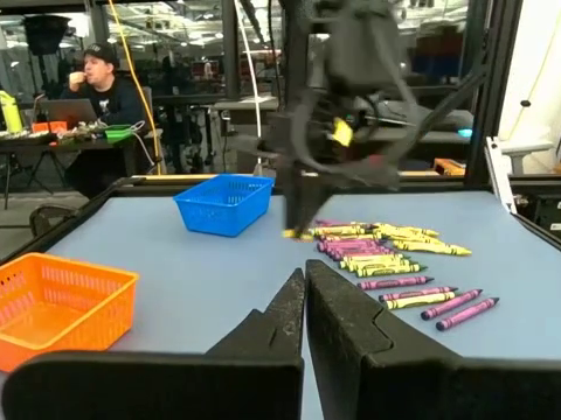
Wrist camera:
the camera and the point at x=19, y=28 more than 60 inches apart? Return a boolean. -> True
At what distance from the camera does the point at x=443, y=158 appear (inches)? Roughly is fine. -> 40 inches
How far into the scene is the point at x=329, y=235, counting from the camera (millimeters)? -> 562 millimeters
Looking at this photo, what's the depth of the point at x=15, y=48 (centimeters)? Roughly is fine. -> 315 centimeters
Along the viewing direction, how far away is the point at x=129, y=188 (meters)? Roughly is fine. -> 0.77 meters
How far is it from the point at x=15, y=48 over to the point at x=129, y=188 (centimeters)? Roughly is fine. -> 339 centimeters
